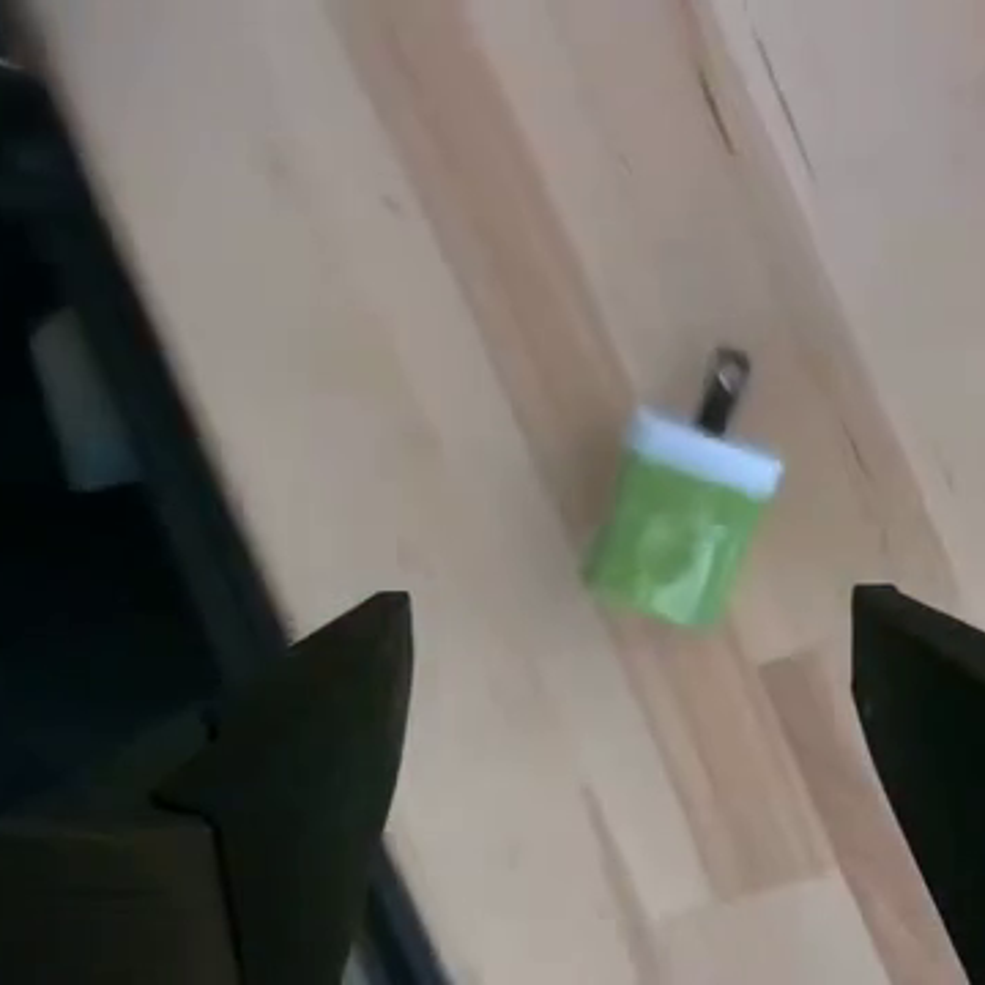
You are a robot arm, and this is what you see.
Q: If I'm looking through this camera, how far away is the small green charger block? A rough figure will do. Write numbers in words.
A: sixteen centimetres
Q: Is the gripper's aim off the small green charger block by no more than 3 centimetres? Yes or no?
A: yes
